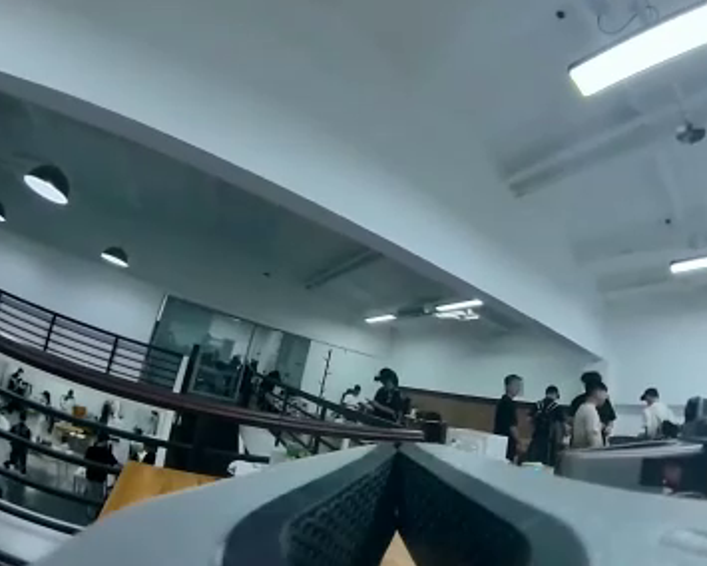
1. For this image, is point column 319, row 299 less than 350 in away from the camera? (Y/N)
Y
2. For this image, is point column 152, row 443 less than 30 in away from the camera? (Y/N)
N
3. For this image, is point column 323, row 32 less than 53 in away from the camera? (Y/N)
N
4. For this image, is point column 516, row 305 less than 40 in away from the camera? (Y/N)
N
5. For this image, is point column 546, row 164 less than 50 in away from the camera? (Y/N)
N
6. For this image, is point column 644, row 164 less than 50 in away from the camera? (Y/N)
N
